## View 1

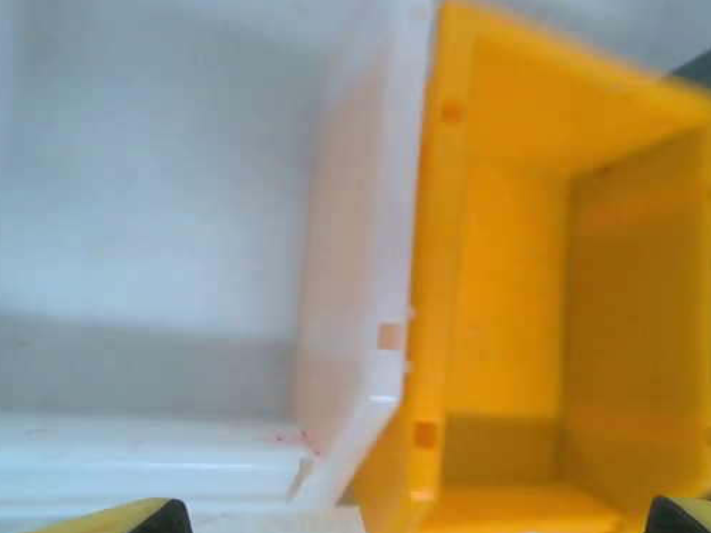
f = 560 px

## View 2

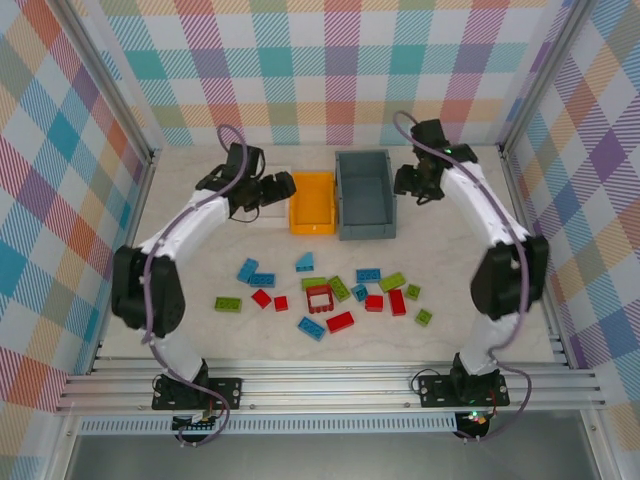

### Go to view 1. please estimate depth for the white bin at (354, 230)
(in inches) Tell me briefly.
Somewhere near 6.3 in.

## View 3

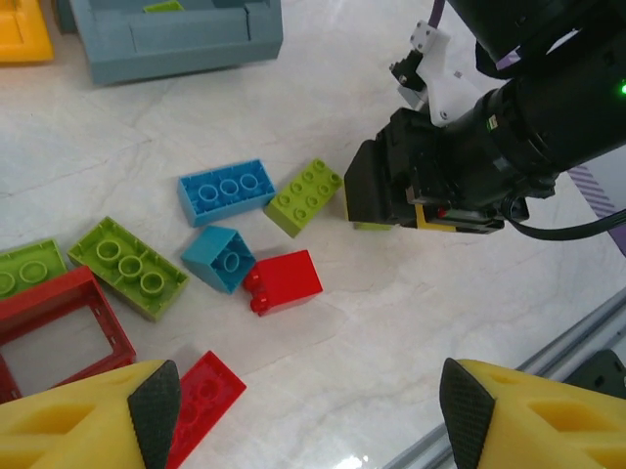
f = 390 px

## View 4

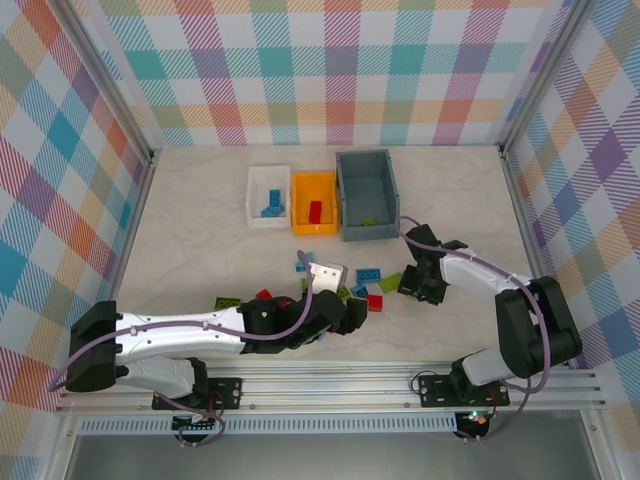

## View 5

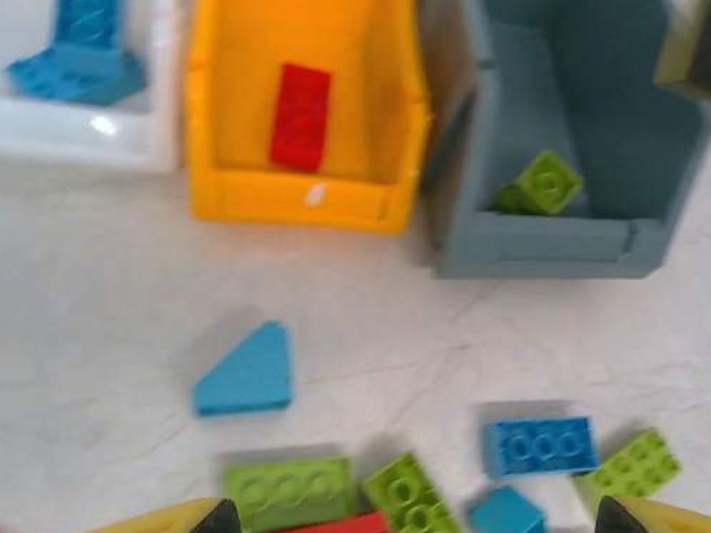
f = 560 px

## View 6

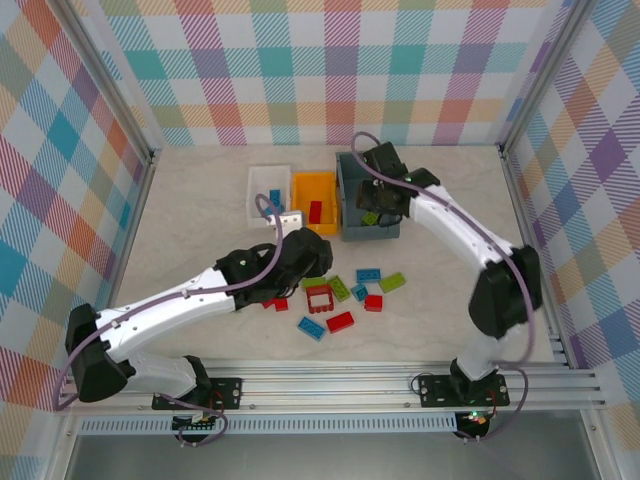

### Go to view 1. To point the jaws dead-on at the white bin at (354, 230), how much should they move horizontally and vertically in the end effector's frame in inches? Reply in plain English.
0.7 in to the left and 1.0 in up in the gripper's own frame.

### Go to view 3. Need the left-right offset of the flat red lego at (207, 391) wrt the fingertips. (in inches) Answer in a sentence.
I'd say 2.2 in to the left.

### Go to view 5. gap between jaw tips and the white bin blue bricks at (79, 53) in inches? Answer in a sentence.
The white bin blue bricks at (79, 53) are 12.2 in away.

